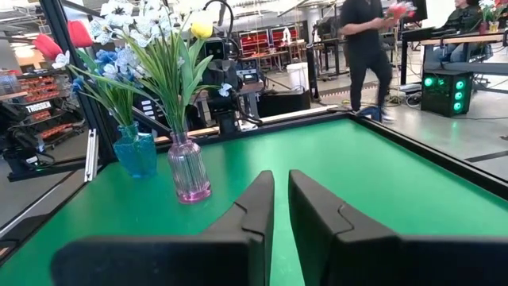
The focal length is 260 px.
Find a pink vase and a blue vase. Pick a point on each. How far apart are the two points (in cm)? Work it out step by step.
Pink vase: pixel (189, 171), depth ≈ 45.6 cm
Blue vase: pixel (136, 152), depth ≈ 57.2 cm
Gap in the image plane ≈ 14.9 cm
Depth gap = 57.2 - 45.6 = 11.6 cm
Straight-line distance = √(gap in the image plane² + depth gap²) = √(14.9² + 11.6²) = 18.9 cm
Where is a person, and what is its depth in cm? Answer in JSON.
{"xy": [367, 48], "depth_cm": 247.1}
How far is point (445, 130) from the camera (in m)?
2.54
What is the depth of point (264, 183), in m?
0.09
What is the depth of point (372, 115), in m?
0.72
